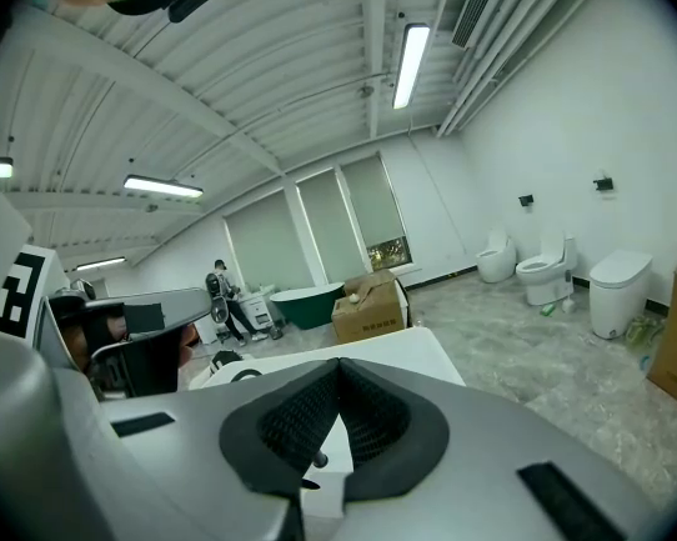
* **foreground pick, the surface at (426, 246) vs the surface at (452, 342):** the surface at (452, 342)
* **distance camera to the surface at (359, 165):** 10.0 feet
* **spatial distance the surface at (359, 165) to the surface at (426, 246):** 6.0 feet
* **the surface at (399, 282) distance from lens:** 6.1 feet
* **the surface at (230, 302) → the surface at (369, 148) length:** 12.0 feet
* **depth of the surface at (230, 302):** 10.0 feet
